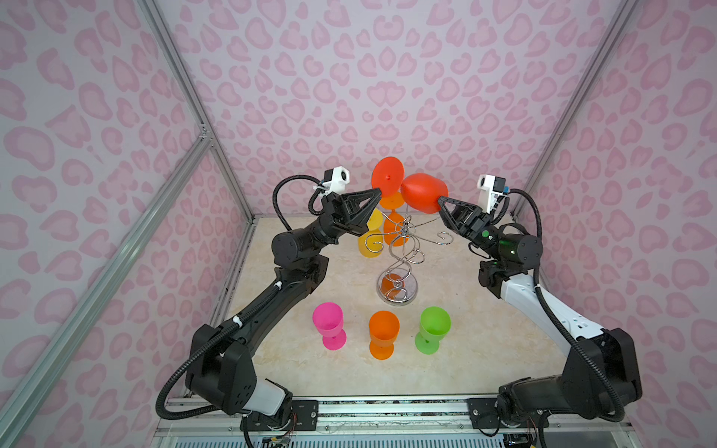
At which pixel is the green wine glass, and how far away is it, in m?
(435, 324), 0.807 m
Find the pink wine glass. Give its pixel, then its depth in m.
(328, 317), 0.792 m
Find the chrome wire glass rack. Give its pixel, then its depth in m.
(397, 286), 0.984 m
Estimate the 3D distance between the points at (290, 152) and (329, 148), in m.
0.148
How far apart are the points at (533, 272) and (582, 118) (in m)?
0.631
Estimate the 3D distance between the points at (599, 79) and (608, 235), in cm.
45.5
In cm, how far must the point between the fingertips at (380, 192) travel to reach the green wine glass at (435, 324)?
47.0
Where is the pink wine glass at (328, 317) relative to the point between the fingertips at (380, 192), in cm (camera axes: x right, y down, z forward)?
-13.8, 31.3, 26.8
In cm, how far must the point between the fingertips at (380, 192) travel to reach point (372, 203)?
2.7
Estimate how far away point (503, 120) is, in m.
0.949
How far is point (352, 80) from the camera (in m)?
0.863
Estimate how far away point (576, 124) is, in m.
0.908
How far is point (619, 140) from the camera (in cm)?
76.8
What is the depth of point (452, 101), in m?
0.902
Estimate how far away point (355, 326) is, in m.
0.913
